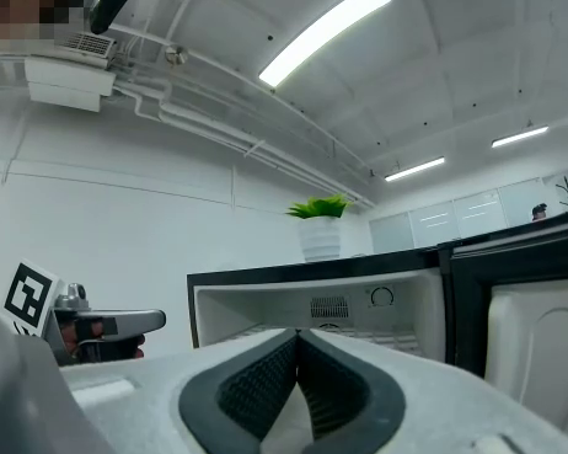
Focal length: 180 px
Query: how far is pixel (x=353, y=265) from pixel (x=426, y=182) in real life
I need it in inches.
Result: approximately 200.3 in
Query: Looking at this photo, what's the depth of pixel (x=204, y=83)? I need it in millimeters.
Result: approximately 1788 mm
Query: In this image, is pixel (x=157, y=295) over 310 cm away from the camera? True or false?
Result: false
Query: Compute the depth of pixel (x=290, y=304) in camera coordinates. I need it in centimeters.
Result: approximately 44.2 cm
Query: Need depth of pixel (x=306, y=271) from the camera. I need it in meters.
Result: approximately 0.217 m
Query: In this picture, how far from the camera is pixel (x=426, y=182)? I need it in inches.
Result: approximately 149.1 in
